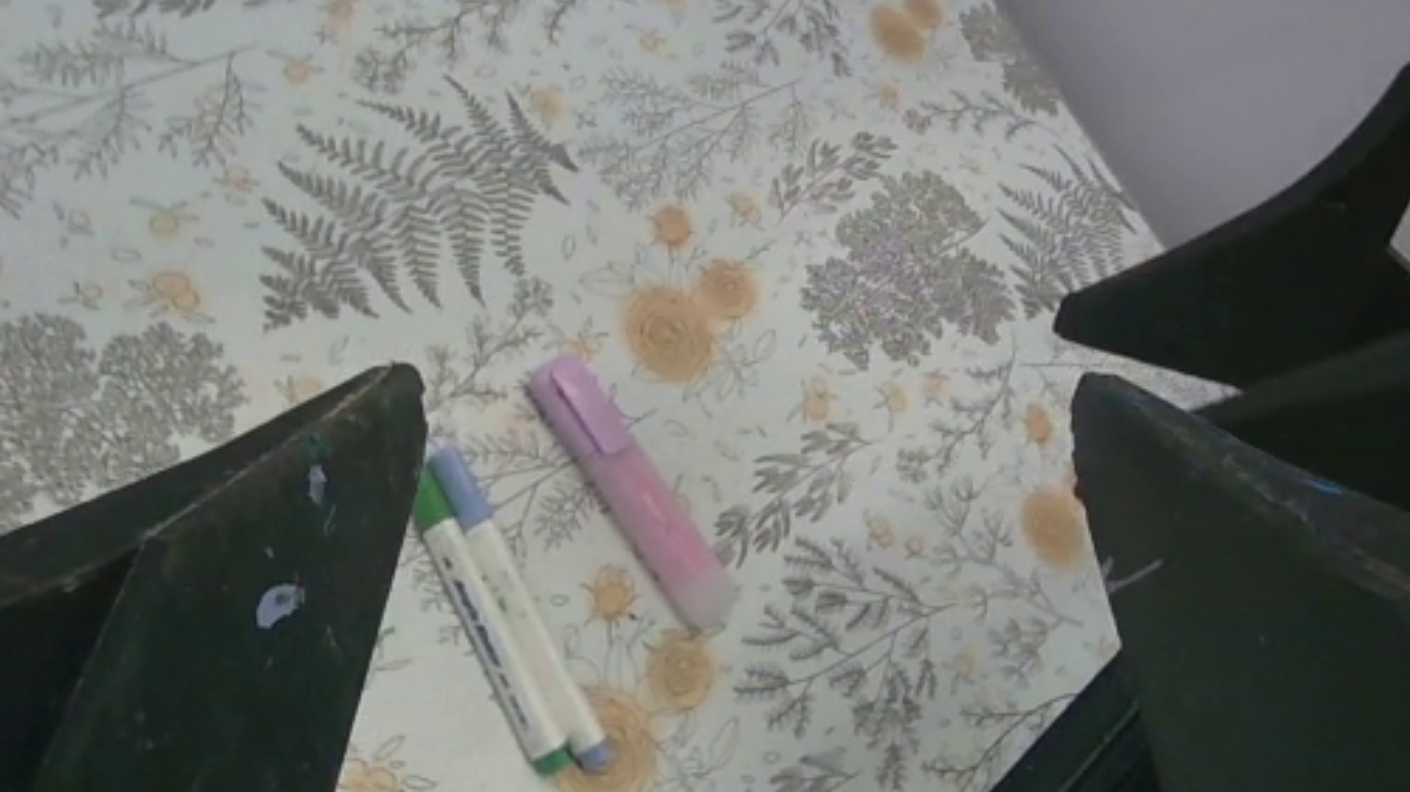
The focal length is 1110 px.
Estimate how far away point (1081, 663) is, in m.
0.516
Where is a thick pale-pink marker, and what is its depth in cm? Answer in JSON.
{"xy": [573, 401], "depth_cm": 42.5}
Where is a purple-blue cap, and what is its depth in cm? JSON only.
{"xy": [455, 477], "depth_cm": 39.7}
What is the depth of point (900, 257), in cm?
58.2
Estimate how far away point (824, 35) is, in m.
0.636
